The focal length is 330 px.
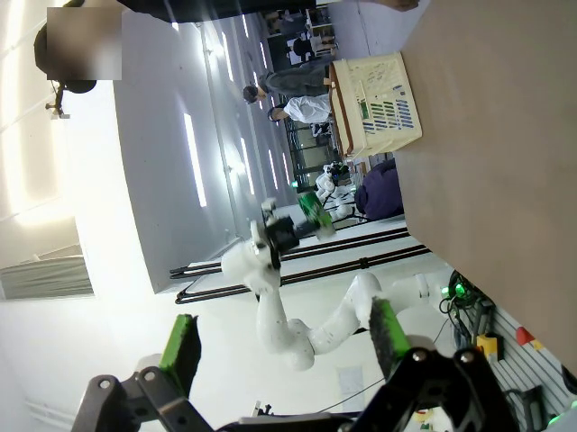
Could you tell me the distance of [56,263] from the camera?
293.7 cm

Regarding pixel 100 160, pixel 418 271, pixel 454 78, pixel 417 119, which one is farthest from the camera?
pixel 100 160

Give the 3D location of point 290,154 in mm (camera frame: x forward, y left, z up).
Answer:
(6722, -57, 1419)

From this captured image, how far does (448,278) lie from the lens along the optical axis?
1034mm

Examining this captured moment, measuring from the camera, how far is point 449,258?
776mm

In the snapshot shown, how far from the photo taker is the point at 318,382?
1962 mm

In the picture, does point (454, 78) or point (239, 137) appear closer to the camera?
point (454, 78)

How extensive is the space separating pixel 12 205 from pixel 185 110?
2.664 m

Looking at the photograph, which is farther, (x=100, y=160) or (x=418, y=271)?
(x=100, y=160)

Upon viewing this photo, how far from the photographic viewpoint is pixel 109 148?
89.71 inches

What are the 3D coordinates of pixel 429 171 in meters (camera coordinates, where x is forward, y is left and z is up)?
(0.818, -0.387, 0.137)

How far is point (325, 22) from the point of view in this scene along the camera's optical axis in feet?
18.763

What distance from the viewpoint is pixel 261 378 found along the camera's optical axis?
77.90 inches

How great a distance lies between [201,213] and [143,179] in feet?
3.219

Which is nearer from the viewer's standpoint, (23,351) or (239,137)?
(23,351)

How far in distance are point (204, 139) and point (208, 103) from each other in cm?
65.7

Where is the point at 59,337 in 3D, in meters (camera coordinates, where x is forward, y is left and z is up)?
(2.541, 2.328, -1.177)

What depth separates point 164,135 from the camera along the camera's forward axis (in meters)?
2.962

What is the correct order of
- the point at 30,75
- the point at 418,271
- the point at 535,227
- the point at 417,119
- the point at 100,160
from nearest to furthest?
the point at 535,227 < the point at 417,119 < the point at 418,271 < the point at 100,160 < the point at 30,75

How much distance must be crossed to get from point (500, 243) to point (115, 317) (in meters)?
2.801

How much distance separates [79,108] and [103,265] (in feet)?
4.506

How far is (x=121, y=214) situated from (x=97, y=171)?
0.426 metres

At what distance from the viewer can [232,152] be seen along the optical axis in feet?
15.027
